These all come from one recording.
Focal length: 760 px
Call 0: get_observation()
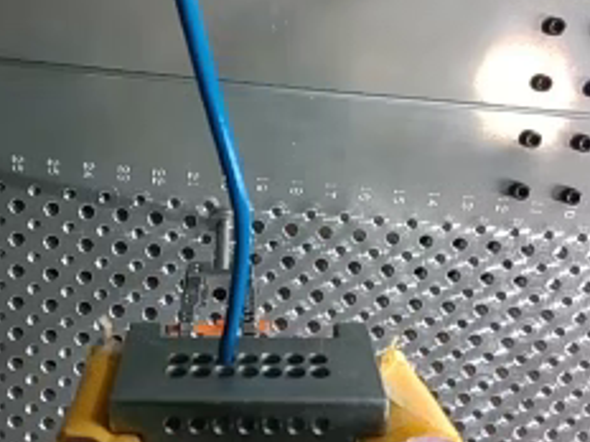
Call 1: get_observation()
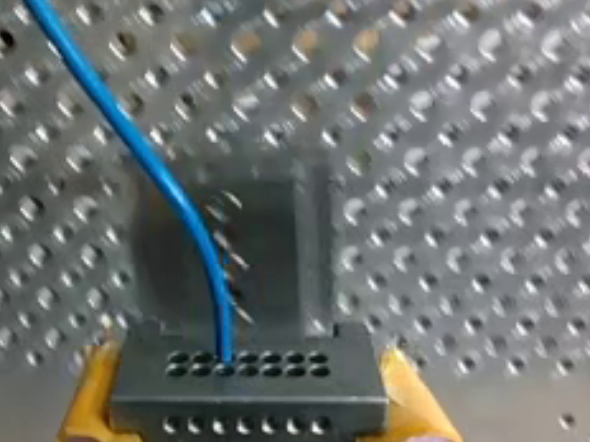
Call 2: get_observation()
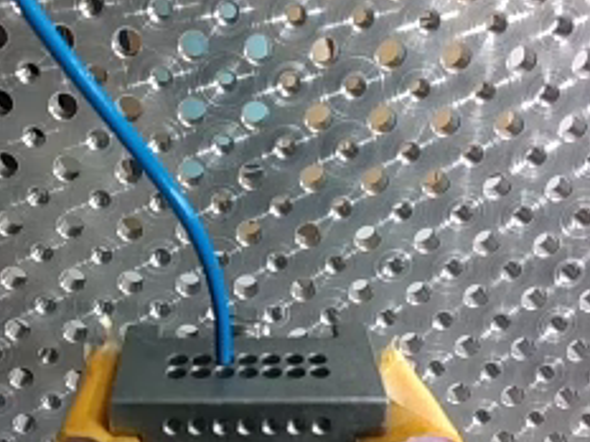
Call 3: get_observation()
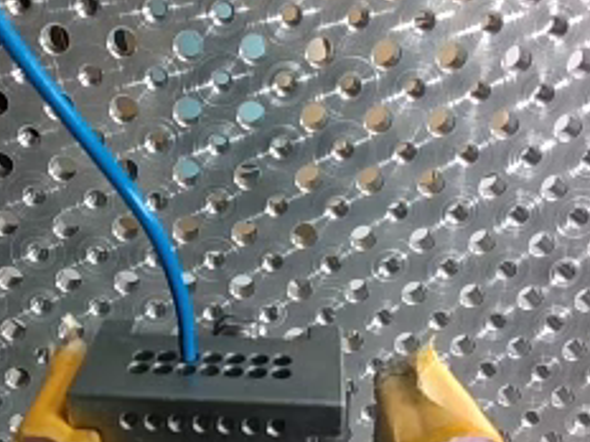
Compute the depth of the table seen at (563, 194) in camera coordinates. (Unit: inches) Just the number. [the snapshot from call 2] 10.3
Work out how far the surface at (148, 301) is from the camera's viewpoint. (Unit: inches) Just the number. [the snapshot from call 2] 10.4
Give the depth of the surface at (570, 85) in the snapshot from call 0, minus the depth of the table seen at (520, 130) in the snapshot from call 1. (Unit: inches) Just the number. 6.6
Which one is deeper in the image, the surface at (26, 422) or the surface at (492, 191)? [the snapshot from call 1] surface at (26, 422)
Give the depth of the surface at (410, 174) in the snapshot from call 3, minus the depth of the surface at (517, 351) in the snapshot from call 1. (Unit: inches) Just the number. -2.6
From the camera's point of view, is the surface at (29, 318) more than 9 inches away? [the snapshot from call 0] yes
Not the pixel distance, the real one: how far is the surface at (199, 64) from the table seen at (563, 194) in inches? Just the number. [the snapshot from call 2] 5.0
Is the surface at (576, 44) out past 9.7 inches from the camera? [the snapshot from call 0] yes
